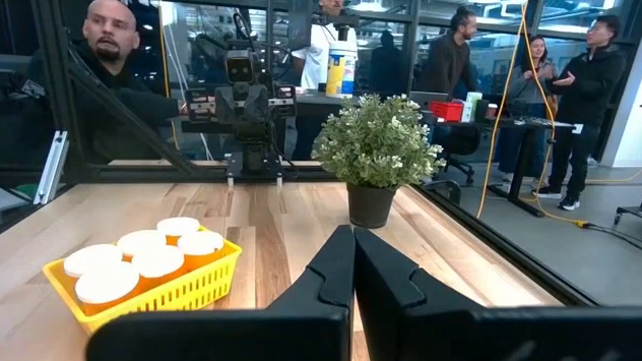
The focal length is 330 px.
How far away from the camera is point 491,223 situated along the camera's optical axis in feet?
8.403

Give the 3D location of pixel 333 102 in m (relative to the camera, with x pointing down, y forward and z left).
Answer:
(-0.293, 1.242, -0.048)

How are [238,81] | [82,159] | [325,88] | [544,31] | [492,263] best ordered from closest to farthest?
[492,263] < [238,81] < [82,159] < [325,88] < [544,31]

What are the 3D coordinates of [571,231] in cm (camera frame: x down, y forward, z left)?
(39.1, 248.9, -192.9)

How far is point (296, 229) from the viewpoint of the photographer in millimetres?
540

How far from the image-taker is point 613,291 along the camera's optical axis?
5.879ft

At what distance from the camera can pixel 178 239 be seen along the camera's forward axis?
36.3 centimetres

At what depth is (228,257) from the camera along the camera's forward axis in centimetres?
34.6

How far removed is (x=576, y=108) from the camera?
2.629 meters

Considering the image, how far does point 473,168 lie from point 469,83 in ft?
3.114

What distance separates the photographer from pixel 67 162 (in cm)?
66.2

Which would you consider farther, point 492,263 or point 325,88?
point 325,88

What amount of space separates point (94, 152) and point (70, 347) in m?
0.518

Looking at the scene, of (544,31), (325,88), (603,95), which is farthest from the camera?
(544,31)

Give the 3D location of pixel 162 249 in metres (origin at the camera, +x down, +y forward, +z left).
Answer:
(0.069, 0.332, 0.159)

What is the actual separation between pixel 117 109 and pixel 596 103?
325.7 centimetres

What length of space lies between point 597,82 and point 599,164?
79.81 inches

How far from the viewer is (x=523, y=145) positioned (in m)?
2.810

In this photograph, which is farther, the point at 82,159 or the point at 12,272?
the point at 82,159

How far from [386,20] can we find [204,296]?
11.660ft

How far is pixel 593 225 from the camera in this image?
2.557 metres

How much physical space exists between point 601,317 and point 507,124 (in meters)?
2.810

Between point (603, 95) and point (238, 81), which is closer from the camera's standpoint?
point (238, 81)
